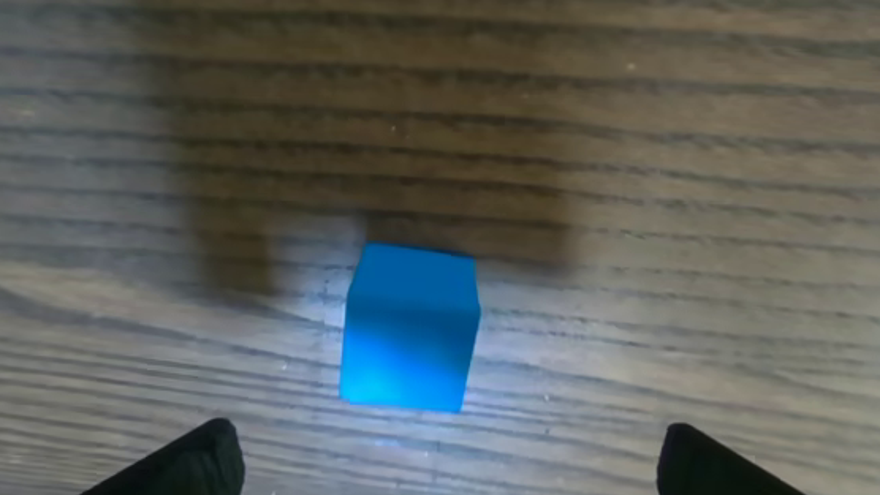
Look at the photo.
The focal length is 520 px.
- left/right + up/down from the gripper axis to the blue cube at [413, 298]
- left 0.8 cm and up 2.4 cm
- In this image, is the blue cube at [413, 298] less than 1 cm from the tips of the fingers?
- no
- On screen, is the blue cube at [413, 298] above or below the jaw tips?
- above
